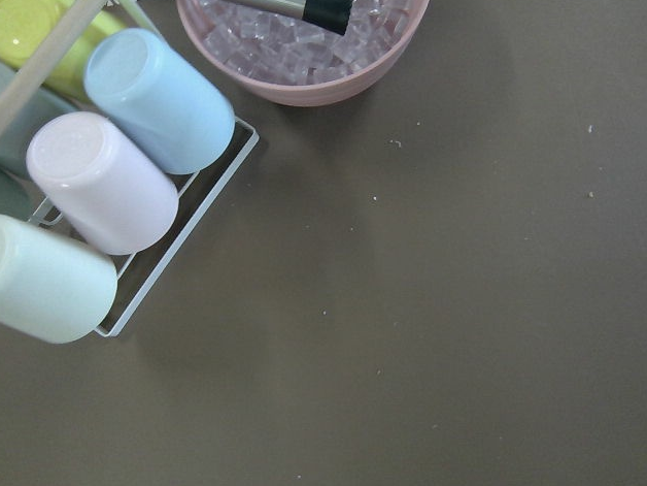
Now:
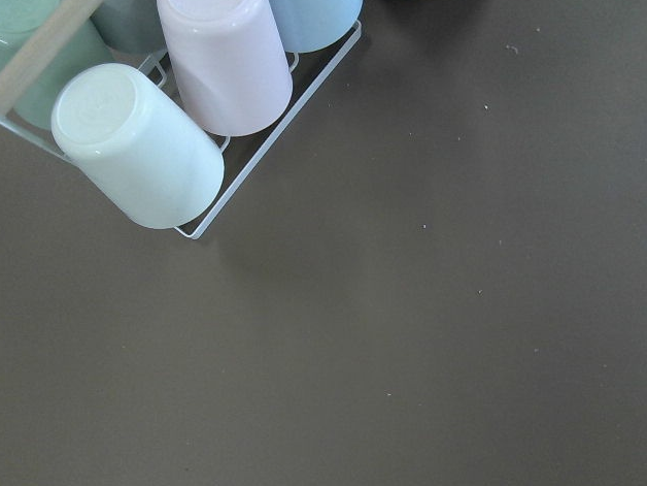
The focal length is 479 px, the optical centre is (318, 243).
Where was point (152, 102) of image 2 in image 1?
[26, 248]
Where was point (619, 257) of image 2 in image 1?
[505, 332]
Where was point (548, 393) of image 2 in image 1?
[446, 469]
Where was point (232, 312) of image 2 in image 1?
[149, 406]
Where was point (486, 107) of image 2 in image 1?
[375, 199]
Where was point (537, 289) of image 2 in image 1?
[430, 368]
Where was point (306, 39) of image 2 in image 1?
[184, 164]
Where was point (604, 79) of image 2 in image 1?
[480, 165]
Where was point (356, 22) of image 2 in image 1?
[253, 128]
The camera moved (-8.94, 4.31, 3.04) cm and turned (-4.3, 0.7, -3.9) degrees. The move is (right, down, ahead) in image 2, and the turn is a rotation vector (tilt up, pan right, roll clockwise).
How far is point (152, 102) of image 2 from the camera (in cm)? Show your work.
Same point in image 1: (26, 248)
Lens distortion: small
Corrected for the turn = (26, 248) rotated by (4.3, -0.7, 3.9) degrees = (18, 192)
Parallax in x = 18 − 152 = -134 px
Pixels from centre = 18 − 318 = -300 px
Depth = (focal length × move right − pixels from centre × move ahead) / parallax = (479 × (-8.94) − (-300) × 3.04) / (-134) = (-4282.26 − (-912)) / (-134) = -3370.26 / (-134) = 25.2 cm
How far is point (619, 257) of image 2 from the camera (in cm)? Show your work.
Same point in image 1: (505, 332)
Lens distortion: small
Corrected for the turn = (505, 332) rotated by (4.3, -0.7, 3.9) degrees = (491, 307)
Parallax in x = 491 − 619 = -128 px
Pixels from centre = 491 − 318 = 173 px
Depth = (focal length × move right − pixels from centre × move ahead) / parallax = (479 × (-8.94) − 173 × 3.04) / (-128) = (-4282.26 − 525.92) / (-128) = -4808.18 / (-128) = 37.6 cm
